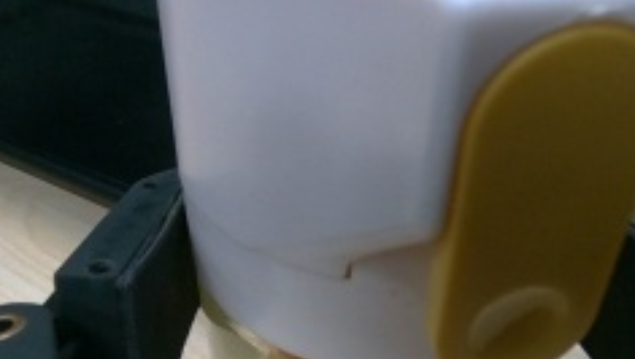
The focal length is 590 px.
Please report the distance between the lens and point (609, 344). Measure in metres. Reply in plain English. The camera is separated from point (609, 344) by 0.085 metres.
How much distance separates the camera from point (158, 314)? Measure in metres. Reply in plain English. In this image, the depth of point (158, 314) is roughly 0.077 metres.
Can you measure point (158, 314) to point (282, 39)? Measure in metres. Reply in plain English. The estimated distance from point (282, 39) to point (158, 314) is 0.042 metres.
